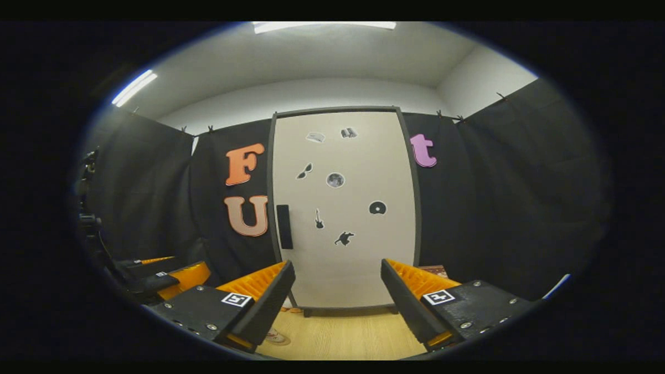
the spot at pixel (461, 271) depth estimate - 35.7 in
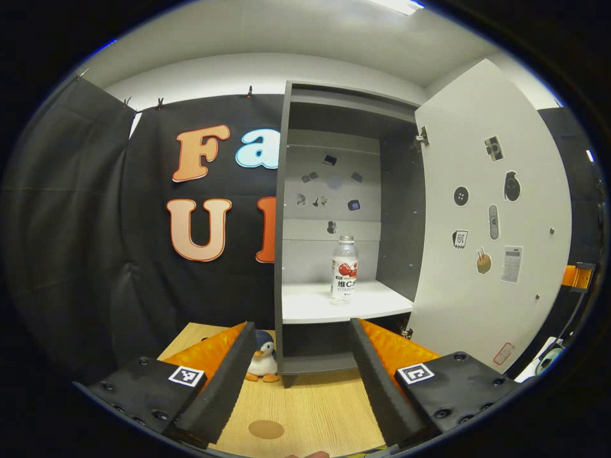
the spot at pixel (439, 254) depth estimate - 15.2 in
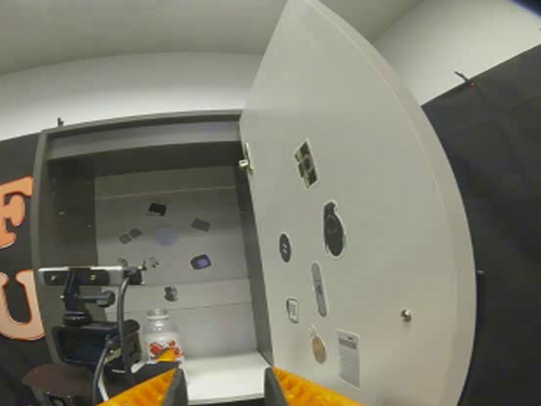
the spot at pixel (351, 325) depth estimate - 9.5 in
